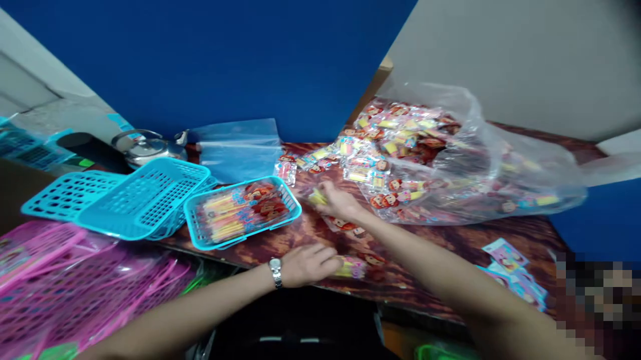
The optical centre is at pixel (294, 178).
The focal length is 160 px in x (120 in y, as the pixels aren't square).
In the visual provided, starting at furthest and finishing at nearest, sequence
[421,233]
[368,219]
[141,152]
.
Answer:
1. [421,233]
2. [141,152]
3. [368,219]

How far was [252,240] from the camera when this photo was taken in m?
0.35

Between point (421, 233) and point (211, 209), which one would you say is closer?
point (211, 209)

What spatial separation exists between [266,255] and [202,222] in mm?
171

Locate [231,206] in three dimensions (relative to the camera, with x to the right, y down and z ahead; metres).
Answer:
(-0.120, 0.071, 0.301)

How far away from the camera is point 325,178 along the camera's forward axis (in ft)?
1.62

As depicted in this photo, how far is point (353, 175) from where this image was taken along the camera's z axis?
1.661 feet

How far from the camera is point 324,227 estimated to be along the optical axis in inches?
15.76

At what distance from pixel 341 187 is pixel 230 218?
1.090 feet

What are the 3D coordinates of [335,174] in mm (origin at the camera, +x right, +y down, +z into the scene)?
(134, -18, 509)

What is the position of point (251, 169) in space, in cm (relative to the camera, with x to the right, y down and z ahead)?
(-12.7, -3.7, 47.8)

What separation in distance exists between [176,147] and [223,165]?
13.4 centimetres

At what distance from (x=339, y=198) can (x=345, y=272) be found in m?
0.18

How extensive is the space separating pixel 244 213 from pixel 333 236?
239mm

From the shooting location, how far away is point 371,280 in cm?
30.3

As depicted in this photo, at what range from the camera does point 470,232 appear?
1.477 feet

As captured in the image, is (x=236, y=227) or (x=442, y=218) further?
(x=442, y=218)

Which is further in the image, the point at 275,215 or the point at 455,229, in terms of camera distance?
the point at 455,229

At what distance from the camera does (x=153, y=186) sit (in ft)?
1.21

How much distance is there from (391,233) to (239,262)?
31.0 centimetres

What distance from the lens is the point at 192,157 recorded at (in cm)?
47.3

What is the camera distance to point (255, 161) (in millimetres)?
504

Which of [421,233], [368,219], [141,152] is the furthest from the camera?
[421,233]
